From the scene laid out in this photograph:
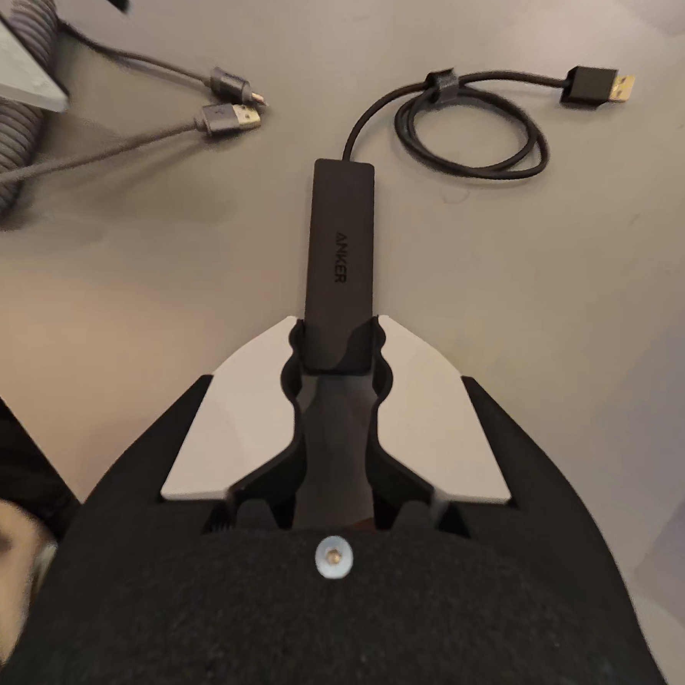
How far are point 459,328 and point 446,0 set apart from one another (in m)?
0.216

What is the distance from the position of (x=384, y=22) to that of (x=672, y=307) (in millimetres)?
233

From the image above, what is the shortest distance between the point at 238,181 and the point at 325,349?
10.5 centimetres

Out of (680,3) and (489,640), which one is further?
(680,3)

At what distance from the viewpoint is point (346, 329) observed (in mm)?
139

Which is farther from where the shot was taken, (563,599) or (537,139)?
(537,139)

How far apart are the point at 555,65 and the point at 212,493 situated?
28.8 cm

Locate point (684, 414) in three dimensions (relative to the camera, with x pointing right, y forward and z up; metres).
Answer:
(0.165, 0.153, -0.035)

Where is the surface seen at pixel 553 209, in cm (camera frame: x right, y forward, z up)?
(11.6, 17.3, 7.3)

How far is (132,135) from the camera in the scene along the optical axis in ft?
0.542

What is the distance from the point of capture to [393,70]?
18.5 cm

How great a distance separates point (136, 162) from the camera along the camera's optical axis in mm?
162

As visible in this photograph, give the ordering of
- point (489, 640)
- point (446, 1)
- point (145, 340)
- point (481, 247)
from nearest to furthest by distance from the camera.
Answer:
1. point (489, 640)
2. point (145, 340)
3. point (481, 247)
4. point (446, 1)

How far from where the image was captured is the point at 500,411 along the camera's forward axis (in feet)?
0.269

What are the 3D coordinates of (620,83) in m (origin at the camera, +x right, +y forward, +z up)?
(0.166, 0.189, 0.155)

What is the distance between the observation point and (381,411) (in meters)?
0.081

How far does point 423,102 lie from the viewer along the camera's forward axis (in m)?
0.175

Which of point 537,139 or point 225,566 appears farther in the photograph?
point 537,139

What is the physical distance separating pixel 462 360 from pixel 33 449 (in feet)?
1.168

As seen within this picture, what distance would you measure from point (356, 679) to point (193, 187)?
0.192 metres

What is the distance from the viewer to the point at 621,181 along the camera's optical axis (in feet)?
0.587

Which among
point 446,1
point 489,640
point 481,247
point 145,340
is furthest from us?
point 446,1

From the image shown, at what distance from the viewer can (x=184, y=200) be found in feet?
0.523
